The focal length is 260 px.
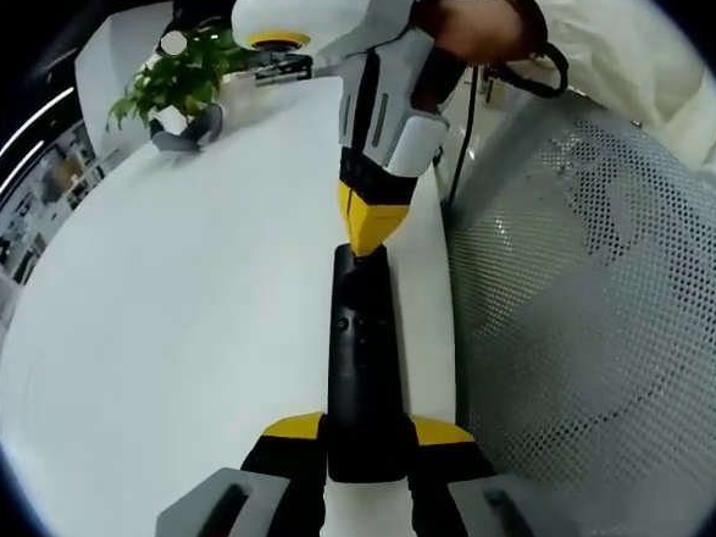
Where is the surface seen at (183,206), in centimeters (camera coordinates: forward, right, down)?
(27.9, -23.2, -8.6)

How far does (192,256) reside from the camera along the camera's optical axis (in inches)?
8.33

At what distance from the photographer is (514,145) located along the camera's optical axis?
6.50 inches

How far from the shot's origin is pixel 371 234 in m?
0.149

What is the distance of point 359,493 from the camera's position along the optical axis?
91mm

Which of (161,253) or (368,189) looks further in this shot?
(161,253)

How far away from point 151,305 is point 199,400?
0.111m

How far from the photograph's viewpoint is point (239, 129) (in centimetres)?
49.0

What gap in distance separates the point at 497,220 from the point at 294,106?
0.644m

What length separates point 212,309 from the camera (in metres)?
0.171

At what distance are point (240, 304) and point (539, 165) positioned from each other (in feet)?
0.788

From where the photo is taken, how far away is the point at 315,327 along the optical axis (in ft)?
0.522

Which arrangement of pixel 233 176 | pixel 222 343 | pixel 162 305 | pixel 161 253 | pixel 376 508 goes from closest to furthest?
pixel 376 508 < pixel 222 343 < pixel 162 305 < pixel 161 253 < pixel 233 176

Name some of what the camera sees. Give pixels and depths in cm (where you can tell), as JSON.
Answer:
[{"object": "black remote", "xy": [364, 339], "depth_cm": 12.4}, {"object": "mesh chair", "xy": [590, 315]}]

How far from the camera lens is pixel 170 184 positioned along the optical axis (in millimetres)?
339

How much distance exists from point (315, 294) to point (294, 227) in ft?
0.260

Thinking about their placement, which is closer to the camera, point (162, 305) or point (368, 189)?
point (368, 189)

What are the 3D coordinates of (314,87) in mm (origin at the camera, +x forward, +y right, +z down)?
(853, -187, -743)
